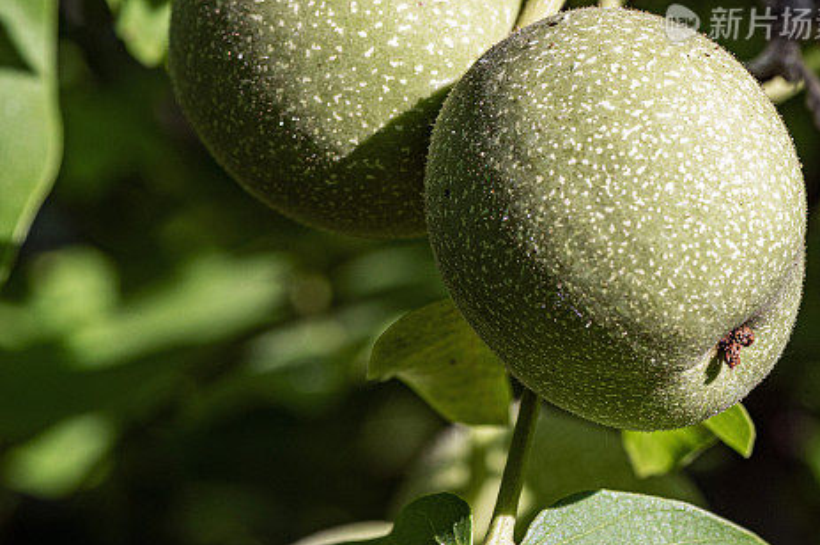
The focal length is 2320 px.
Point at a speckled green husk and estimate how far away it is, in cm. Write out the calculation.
Pixel: (618, 214)
Edges: (530, 27), (707, 416)
Apparent size = sqrt((707 - 530)**2 + (416 - 27)**2) = 427 px
True size ~ 4.8 cm
Depth = focal length * true size / apparent size = 2320 * 4.8 / 427 = 26.1 cm
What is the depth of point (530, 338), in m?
0.262
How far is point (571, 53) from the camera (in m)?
0.265
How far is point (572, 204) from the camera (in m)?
0.257
